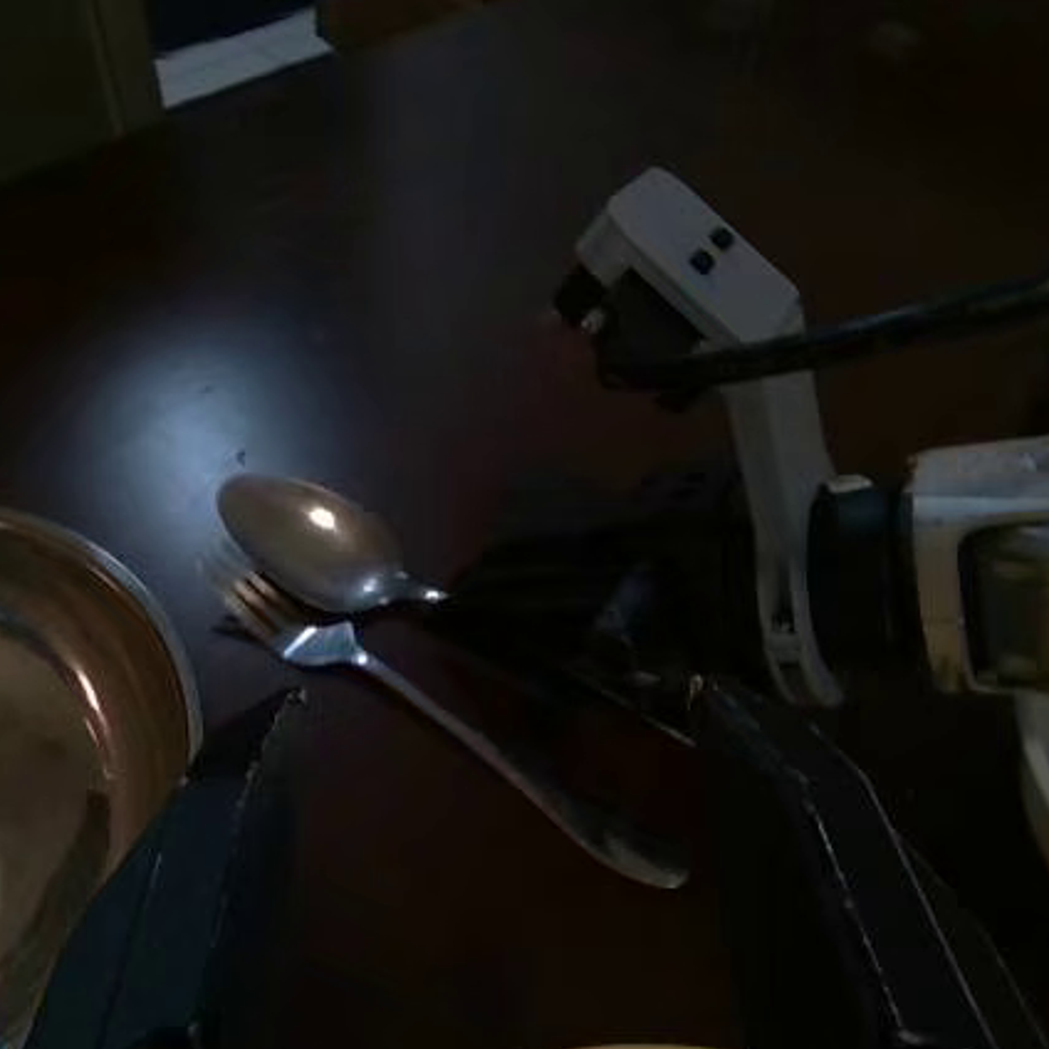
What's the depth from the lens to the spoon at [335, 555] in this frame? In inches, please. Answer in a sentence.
The distance from the camera to the spoon at [335, 555] is 12.4 in.

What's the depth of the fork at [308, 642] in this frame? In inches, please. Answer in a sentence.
The distance from the camera to the fork at [308, 642] is 12.1 in.

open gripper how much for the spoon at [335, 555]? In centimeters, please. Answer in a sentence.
The spoon at [335, 555] measures 3.7 cm across.

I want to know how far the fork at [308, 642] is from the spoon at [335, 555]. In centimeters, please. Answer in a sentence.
A string stretched from the fork at [308, 642] to the spoon at [335, 555] would measure 2.9 cm.

